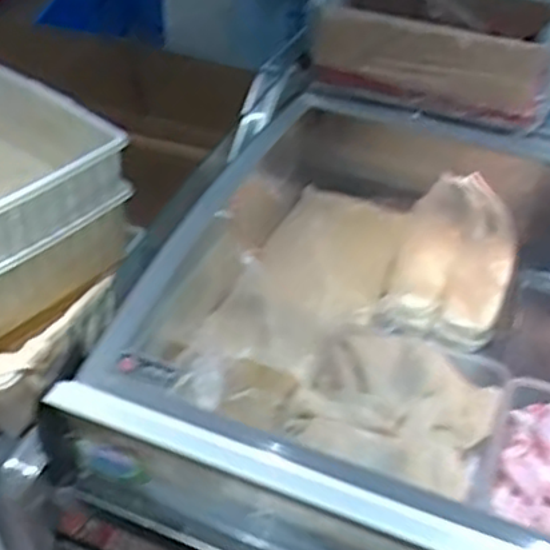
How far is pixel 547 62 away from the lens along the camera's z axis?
1.158 meters

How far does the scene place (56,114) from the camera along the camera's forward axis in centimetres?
151.8

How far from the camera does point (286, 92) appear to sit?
1371mm

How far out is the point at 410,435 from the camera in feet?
3.524

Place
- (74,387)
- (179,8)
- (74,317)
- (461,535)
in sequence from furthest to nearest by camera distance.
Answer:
(179,8), (74,317), (74,387), (461,535)

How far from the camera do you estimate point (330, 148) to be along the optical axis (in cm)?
146.2

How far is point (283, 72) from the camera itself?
1363mm

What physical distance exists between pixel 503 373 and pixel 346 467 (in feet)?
1.459

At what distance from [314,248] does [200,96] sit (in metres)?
0.536

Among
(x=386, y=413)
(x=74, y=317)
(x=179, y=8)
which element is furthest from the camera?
(x=179, y=8)

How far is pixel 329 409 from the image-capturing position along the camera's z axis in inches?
43.54

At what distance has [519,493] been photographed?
3.567 ft

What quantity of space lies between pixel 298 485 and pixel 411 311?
545 mm

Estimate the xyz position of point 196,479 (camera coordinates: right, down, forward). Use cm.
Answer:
(-9.5, 24.8, 99.0)

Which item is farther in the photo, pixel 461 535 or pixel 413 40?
pixel 413 40

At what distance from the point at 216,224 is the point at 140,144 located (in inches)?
20.10

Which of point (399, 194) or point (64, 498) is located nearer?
point (64, 498)

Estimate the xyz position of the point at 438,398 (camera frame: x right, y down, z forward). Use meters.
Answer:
(0.229, 0.172, 1.128)

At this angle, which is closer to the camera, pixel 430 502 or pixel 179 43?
pixel 430 502

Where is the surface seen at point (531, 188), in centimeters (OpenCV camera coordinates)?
(41.4, -13.9, 129.0)

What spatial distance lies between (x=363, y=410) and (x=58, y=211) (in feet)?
2.024

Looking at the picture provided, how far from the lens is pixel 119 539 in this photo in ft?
3.269

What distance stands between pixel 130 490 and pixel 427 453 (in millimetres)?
381
